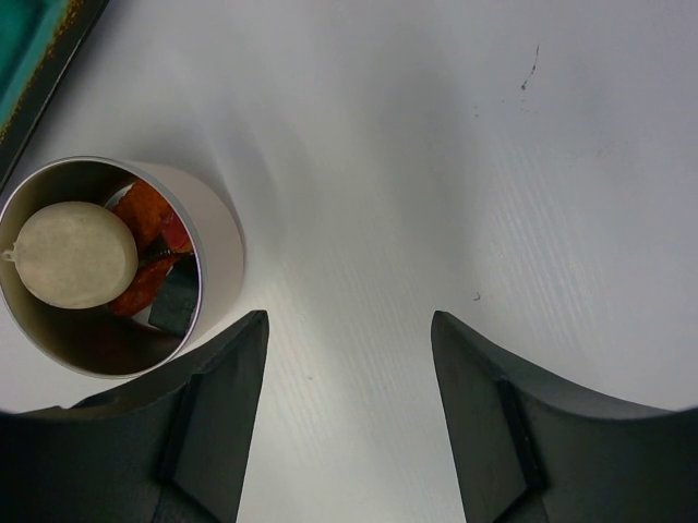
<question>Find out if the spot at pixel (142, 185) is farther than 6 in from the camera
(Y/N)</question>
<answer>Y.</answer>
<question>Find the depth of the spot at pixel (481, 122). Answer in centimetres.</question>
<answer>23.8 cm.</answer>
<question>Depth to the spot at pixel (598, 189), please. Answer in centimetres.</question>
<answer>23.6 cm.</answer>
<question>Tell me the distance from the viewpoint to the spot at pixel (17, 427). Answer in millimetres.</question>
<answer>42 mm.</answer>
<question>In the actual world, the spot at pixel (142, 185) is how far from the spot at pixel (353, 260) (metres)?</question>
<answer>0.133 m.</answer>
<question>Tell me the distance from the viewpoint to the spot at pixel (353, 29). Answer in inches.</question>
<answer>9.3 in.</answer>
